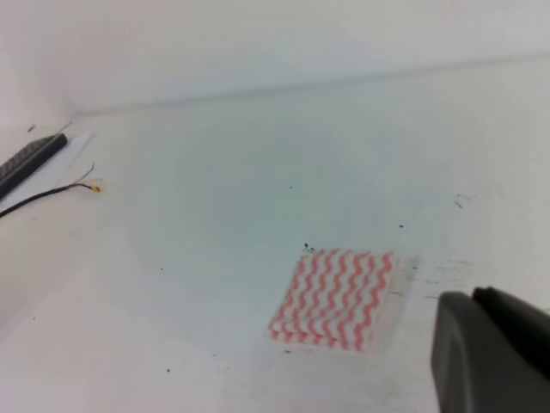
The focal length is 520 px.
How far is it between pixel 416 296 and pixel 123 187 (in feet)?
1.678

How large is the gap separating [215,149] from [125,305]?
1.030 feet

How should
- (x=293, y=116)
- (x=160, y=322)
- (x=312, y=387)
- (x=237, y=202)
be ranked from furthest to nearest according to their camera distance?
(x=293, y=116), (x=237, y=202), (x=160, y=322), (x=312, y=387)

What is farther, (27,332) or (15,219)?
(15,219)

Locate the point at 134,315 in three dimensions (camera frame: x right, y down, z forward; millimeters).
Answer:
(-136, 97, 548)

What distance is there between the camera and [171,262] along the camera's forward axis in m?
0.601

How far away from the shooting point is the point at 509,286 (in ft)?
1.382

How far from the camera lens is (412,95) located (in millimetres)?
719

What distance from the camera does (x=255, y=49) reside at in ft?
2.790

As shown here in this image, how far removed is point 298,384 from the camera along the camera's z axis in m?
0.411

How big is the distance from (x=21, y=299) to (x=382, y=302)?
0.447 meters

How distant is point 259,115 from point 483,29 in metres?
0.338

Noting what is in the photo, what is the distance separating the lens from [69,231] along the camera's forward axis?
74.6 centimetres

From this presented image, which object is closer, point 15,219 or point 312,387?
point 312,387

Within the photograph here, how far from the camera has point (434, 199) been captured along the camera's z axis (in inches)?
21.05

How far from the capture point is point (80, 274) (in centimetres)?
64.6

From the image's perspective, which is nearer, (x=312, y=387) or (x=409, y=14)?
(x=312, y=387)

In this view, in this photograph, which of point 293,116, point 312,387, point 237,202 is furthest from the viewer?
point 293,116

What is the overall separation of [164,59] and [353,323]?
68.3 centimetres

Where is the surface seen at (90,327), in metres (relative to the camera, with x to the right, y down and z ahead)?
(-0.185, 0.111, 0.557)

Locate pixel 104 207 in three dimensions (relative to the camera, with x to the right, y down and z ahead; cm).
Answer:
(-23.6, -2.1, 77.0)

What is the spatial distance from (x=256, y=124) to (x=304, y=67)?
12.1 centimetres

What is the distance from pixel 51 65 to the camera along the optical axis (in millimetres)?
1075
